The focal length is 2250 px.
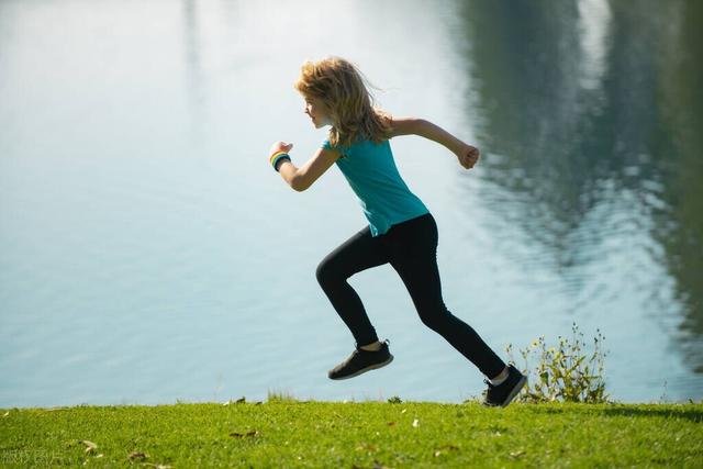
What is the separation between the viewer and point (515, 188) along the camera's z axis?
55816 millimetres

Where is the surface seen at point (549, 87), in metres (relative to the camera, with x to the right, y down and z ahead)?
(6.80, -5.05, 77.33)

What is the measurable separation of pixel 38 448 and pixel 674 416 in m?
3.79

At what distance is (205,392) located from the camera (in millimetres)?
38155

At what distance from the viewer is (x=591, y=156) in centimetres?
5973

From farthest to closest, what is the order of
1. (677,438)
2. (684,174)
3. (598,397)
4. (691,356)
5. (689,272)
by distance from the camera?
(684,174), (689,272), (691,356), (598,397), (677,438)

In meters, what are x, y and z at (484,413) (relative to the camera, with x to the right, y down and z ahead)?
(0.77, 1.03, 12.99)

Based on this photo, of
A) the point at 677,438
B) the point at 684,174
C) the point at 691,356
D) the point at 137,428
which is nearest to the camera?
the point at 677,438

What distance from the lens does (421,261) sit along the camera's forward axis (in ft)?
40.2

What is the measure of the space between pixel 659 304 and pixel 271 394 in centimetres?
2530

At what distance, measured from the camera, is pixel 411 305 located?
43.6 meters

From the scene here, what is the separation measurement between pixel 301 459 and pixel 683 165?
45.8m

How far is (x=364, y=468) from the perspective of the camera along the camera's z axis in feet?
36.4

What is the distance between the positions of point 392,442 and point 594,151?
49241mm

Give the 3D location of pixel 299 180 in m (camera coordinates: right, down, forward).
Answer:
(-0.28, -0.29, 12.14)

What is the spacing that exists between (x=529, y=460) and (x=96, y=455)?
9.48ft

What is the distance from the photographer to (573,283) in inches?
1735

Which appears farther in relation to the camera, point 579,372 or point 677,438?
point 579,372

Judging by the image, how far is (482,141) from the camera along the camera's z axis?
2527 inches

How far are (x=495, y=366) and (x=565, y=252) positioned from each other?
34.9 metres

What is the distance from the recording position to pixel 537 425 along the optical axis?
39.9 feet

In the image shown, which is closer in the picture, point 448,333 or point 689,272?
point 448,333

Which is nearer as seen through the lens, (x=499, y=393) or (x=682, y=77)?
(x=499, y=393)
